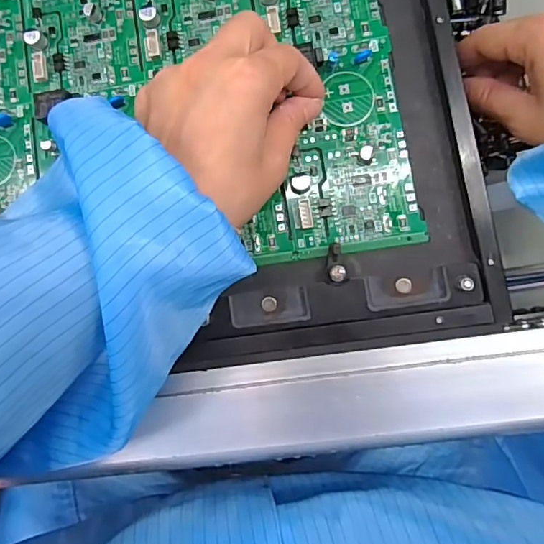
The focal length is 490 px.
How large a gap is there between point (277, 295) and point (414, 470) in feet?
0.631

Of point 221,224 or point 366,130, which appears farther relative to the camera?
point 366,130

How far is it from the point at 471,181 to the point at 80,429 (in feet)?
0.760

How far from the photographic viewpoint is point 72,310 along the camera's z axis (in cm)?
18.9

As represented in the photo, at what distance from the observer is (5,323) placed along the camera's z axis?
0.180 m

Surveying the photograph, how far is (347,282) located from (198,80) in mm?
130

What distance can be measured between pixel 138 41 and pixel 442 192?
0.196 metres

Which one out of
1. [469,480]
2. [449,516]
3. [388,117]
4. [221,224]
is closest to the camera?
[221,224]

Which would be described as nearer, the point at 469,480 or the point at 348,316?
the point at 348,316

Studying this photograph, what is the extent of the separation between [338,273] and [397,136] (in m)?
0.084

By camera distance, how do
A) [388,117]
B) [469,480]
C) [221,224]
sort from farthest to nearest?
[469,480]
[388,117]
[221,224]

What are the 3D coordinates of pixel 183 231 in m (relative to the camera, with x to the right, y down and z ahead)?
(-0.033, -0.016, 0.182)

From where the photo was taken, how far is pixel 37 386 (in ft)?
0.640

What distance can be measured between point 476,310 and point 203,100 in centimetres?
17.3

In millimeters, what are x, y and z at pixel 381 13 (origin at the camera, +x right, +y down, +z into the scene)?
(63, -148, 269)

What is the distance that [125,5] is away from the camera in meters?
0.272

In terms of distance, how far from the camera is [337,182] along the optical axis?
27.6 centimetres

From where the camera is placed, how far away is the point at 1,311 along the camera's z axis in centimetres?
18.0

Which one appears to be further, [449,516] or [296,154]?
[296,154]

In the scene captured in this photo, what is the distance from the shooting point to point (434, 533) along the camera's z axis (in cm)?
23.7

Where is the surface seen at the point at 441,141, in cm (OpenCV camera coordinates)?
(9.2, -7.4, 27.3)

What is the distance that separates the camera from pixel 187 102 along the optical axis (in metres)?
0.200

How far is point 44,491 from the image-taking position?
394 millimetres
